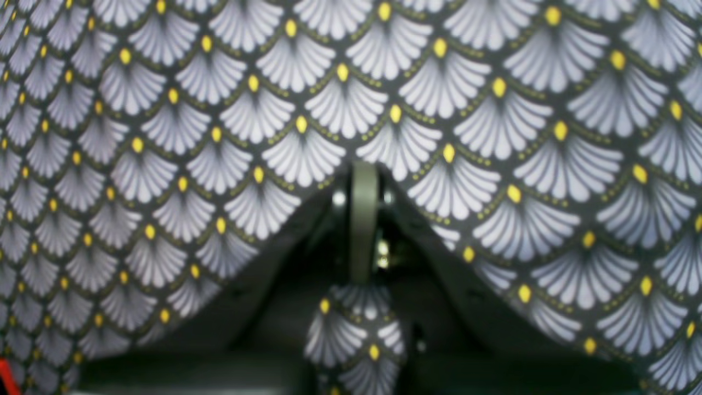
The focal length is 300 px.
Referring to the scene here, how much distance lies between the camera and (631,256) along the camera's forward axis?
3.84 inches

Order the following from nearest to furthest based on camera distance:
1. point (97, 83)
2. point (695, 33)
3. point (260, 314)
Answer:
point (260, 314) < point (695, 33) < point (97, 83)

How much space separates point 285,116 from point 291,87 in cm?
1.1

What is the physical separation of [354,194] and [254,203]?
0.051 m

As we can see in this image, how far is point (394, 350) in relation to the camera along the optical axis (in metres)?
0.119

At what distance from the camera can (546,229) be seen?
0.101 meters

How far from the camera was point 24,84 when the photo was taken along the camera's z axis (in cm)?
14.5

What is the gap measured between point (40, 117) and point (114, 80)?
51 mm

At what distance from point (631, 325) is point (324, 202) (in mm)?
112

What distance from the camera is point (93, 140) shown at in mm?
139

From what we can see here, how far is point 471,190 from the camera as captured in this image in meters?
0.107

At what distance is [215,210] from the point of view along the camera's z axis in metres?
0.129

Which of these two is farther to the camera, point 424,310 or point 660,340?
point 660,340

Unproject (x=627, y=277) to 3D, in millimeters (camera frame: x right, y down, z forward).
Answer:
(91, 26, 98)

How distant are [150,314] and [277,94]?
120 mm

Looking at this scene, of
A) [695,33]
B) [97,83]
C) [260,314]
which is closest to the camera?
[260,314]

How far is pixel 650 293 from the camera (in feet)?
0.321

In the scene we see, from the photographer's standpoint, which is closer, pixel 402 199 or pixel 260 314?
pixel 260 314

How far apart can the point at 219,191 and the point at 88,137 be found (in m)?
0.074

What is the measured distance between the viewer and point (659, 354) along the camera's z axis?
99 millimetres

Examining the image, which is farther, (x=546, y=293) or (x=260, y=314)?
(x=546, y=293)

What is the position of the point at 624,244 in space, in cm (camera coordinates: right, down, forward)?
(8.9, 1.5, 9.7)

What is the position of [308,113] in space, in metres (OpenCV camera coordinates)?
(-0.019, -0.034, 0.117)
